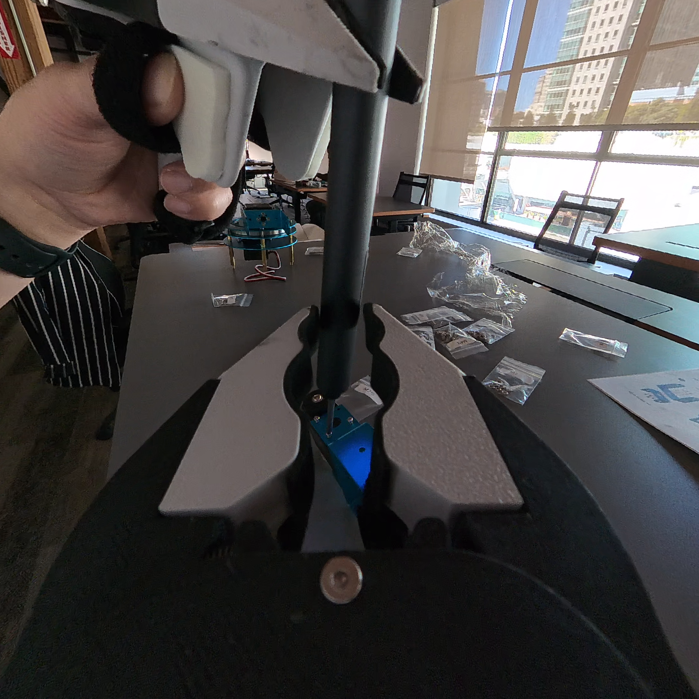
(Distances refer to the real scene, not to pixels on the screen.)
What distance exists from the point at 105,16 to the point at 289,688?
0.183 m

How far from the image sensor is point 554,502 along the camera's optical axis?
6.5 centimetres

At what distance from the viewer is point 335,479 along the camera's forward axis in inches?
8.52

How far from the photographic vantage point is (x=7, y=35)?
2.278 meters

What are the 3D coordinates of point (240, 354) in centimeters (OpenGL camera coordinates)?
(-11.3, -0.4, -35.7)

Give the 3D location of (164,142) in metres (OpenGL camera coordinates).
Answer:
(-0.068, 0.075, -0.123)

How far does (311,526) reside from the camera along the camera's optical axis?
0.202 meters

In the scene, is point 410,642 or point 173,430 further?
point 173,430

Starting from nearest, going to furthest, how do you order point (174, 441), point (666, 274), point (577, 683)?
point (577, 683) < point (174, 441) < point (666, 274)

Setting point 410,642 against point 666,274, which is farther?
point 666,274

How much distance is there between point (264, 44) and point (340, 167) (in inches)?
1.36

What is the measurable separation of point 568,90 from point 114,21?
4.522 m

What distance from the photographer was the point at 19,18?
226.5 cm

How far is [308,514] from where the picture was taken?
0.208 m

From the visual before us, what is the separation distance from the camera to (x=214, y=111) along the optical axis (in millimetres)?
107

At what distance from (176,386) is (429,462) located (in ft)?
0.953

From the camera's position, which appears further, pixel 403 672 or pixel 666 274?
pixel 666 274

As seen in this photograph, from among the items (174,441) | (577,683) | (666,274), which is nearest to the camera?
(577,683)

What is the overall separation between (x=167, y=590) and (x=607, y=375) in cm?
41.0

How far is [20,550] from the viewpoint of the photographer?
1214 mm

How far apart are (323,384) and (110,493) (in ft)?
0.304

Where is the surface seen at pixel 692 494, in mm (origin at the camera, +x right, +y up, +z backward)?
(223, -94, -231)

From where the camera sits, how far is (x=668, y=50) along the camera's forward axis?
262.3 centimetres
